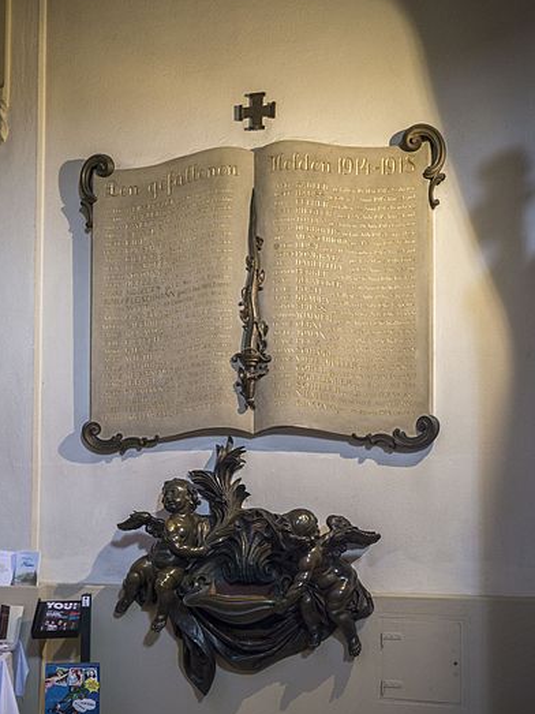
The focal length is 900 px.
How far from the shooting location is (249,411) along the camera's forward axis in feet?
11.4

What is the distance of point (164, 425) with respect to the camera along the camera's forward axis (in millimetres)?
3546

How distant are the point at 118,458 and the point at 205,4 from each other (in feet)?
6.16

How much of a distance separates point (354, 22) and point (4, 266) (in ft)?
5.64

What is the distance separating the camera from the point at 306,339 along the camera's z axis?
3453 mm

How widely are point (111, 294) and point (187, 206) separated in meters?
0.47

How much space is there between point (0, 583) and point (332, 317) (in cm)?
168

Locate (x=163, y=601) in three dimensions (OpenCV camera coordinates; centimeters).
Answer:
(-39, 91, 334)

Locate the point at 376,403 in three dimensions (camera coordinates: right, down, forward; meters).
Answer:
(0.41, 0.18, 3.40)

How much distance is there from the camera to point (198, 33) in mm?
3680

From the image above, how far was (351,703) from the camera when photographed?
3336 mm

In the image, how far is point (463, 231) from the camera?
3.42m

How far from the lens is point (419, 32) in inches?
138

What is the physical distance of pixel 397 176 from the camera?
3446mm

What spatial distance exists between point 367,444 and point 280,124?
1.31m

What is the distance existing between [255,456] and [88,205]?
123 centimetres

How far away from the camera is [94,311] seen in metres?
3.64

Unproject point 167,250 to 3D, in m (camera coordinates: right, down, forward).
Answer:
(-0.40, -0.43, 3.60)
